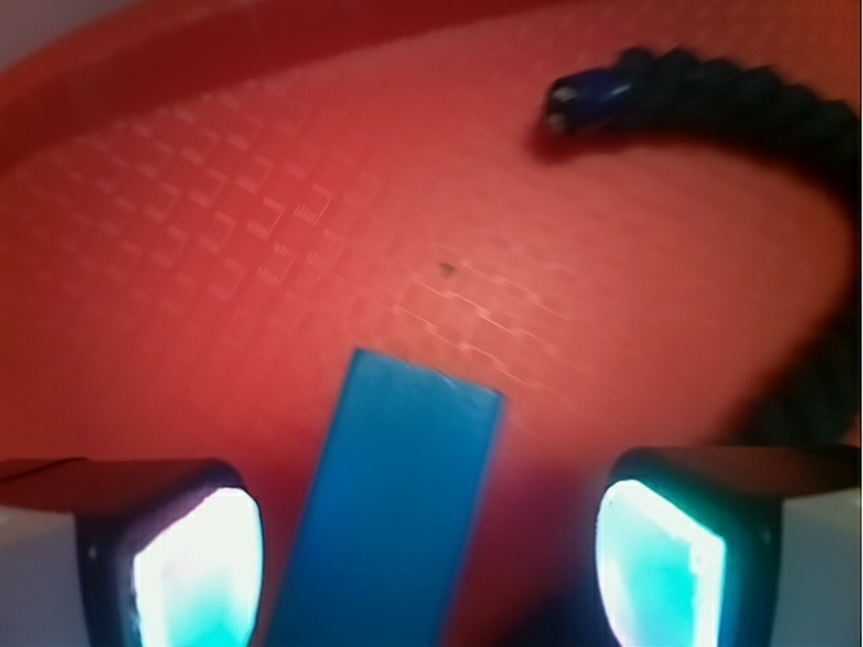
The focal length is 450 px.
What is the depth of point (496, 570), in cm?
8.9
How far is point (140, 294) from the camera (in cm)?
9.8
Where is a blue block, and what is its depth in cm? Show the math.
Pixel: (394, 499)
Edge pixels: (310, 496), (468, 542)
Size in pixels = sqrt((468 - 310)^2 + (542 - 496)^2) = 165 px
Real size ≈ 3.0 cm
Distance from the camera = focal length * real size / size in pixels = 450 * 3.0 / 165 = 8.2 cm
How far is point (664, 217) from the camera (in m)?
0.096
